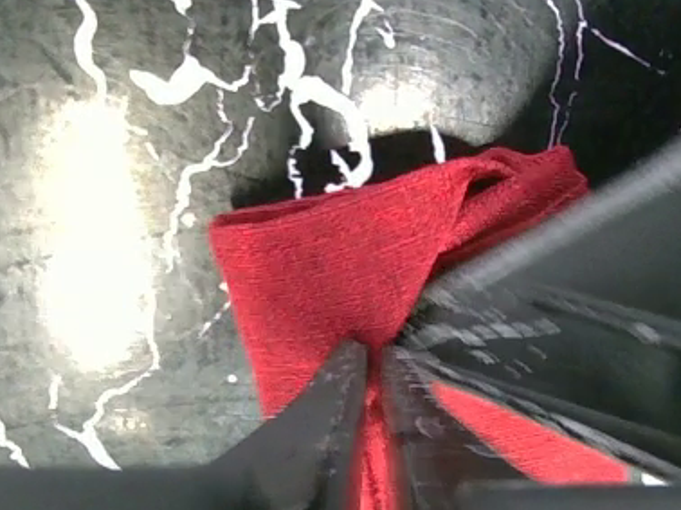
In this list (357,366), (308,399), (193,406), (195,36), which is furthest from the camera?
(193,406)

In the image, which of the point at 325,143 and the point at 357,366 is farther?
the point at 325,143

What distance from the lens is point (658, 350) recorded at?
12.1cm

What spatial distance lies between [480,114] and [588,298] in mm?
58

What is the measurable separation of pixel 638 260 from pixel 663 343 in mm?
15

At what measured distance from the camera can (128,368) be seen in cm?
17.7

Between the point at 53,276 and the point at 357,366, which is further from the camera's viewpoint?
the point at 53,276

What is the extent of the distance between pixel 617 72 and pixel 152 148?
0.364 ft

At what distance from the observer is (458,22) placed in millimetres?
159

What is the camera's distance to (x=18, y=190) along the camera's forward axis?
0.162m

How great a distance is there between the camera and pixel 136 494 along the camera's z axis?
3.4cm

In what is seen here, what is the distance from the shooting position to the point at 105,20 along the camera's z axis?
0.504 ft

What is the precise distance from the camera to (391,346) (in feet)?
0.483

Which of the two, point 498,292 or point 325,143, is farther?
point 325,143

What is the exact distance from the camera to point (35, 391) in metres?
0.177

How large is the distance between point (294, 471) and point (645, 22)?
138 mm

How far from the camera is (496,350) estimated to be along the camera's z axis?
0.447ft

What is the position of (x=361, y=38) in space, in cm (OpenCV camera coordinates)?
(0.5, -4.9, 15.9)

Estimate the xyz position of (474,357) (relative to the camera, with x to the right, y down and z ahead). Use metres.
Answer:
(0.027, 0.021, 0.139)

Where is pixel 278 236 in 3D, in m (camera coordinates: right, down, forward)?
(-0.013, -0.004, 0.148)

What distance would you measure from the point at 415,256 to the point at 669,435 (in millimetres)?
58

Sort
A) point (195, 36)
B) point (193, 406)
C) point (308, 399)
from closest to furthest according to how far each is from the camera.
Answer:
point (308, 399) < point (195, 36) < point (193, 406)

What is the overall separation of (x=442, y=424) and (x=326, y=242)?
0.058m
